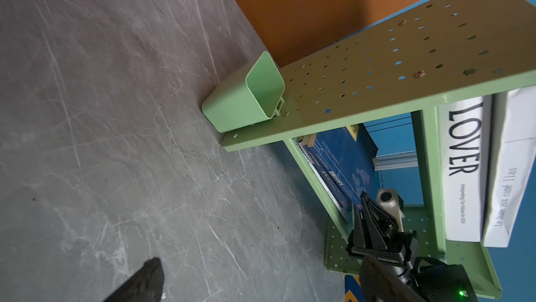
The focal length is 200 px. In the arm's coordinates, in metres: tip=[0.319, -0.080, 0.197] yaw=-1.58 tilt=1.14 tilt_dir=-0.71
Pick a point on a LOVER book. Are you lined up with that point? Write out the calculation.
LOVER book: at (464, 163)
Spot straight below the gripper: (104, 245)
Offset right in the picture ~ 0.231 m
Offset up in the picture ~ 0.077 m
Picture right, in the arm's axes = (cos(yaw), sin(yaw)) = (cos(-1.58), sin(-1.58)) = (-0.009, -1.000)
Picture up, in the arm's axes = (-sin(yaw), cos(yaw)) = (1.000, -0.009)
Move = offset right * picture right + offset up * picture up = 0.231 * (-0.009, -1.000) + 0.077 * (1.000, -0.009) = (0.075, -0.232) m
Target = tip + move = (0.319, -0.080) + (0.075, -0.232) = (0.394, -0.312) m
Length of the move = sqrt(0.075**2 + (-0.232)**2) = 0.244 m
Lined up (within 0.02 m)? 0.244 >= 0.02, so no
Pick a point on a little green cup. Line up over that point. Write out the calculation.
Little green cup: at (247, 97)
Spot straight below the gripper: (104, 245)
Offset right in the picture ~ 0.084 m
Offset up in the picture ~ 0.156 m
Picture right, in the arm's axes = (cos(yaw), sin(yaw)) = (cos(-1.58), sin(-1.58)) = (-0.009, -1.000)
Picture up, in the arm's axes = (-sin(yaw), cos(yaw)) = (1.000, -0.009)
Move = offset right * picture right + offset up * picture up = 0.084 * (-0.009, -1.000) + 0.156 * (1.000, -0.009) = (0.155, -0.085) m
Target = tip + move = (0.319, -0.080) + (0.155, -0.085) = (0.474, -0.165) m
Length of the move = sqrt(0.155**2 + (-0.085)**2) = 0.177 m
Lined up already (within 0.02 m)? 0.177 >= 0.02, so no
